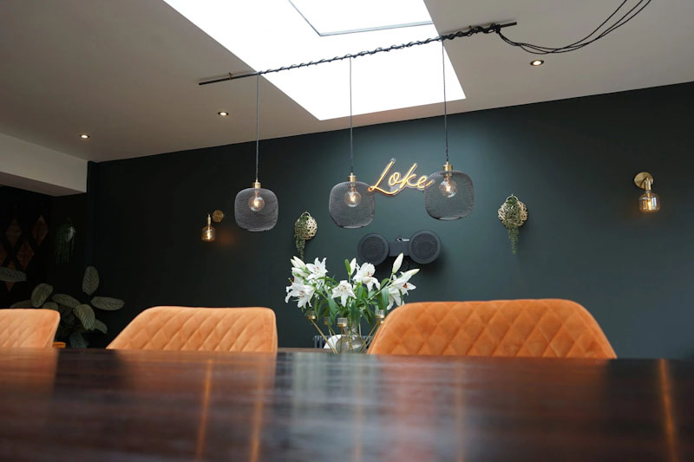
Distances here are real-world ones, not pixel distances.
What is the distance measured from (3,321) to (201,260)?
3.55 m

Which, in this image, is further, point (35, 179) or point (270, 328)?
point (35, 179)

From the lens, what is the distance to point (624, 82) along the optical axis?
3.86 metres

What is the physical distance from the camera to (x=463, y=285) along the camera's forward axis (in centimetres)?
424

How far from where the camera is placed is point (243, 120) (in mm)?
4648

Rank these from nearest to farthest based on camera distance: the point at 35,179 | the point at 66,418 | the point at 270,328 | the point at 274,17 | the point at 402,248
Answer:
the point at 66,418 → the point at 270,328 → the point at 274,17 → the point at 402,248 → the point at 35,179

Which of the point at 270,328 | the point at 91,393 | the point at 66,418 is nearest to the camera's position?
the point at 66,418

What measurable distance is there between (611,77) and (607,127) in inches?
17.4

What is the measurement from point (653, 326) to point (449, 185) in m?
2.08

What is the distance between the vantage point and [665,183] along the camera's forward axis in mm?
3848

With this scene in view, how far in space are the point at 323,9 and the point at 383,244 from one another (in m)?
1.94

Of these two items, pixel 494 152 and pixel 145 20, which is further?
pixel 494 152

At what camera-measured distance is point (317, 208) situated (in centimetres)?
486

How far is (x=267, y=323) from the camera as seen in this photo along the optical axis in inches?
55.1

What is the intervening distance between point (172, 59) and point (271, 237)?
2014mm

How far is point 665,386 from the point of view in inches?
12.1

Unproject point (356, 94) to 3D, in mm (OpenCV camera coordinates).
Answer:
(89, -1210, 4555)

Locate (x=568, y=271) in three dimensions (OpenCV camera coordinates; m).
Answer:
(1.73, 0.32, 4.00)

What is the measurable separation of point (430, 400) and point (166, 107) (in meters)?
4.51

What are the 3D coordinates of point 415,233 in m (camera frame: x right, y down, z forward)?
(0.59, 0.02, 4.41)

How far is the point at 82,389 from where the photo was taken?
1.05ft

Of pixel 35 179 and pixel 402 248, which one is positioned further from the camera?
pixel 35 179

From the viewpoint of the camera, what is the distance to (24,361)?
62 cm
